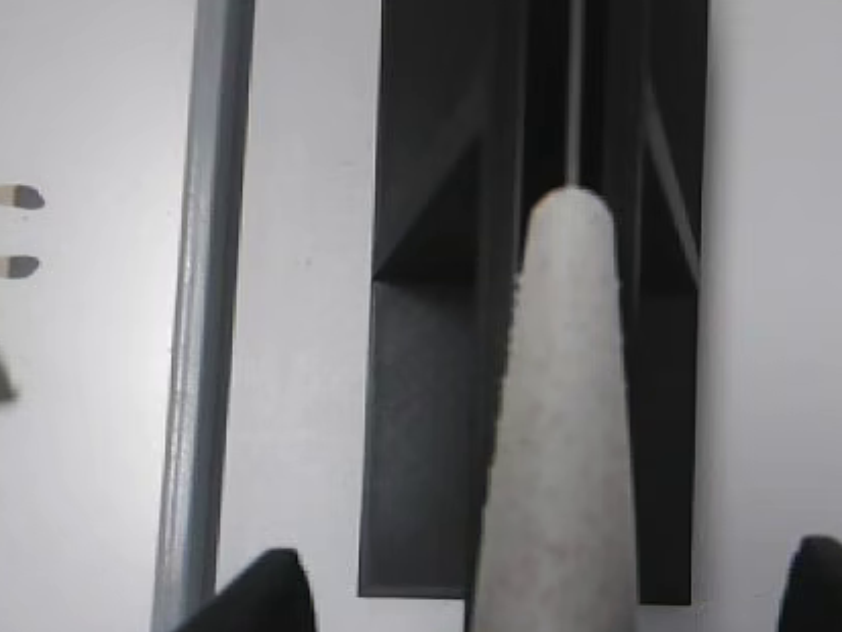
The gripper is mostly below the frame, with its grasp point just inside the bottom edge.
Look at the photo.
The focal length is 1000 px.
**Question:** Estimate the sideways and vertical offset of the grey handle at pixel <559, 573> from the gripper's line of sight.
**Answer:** 0 millimetres to the right / 18 millimetres up

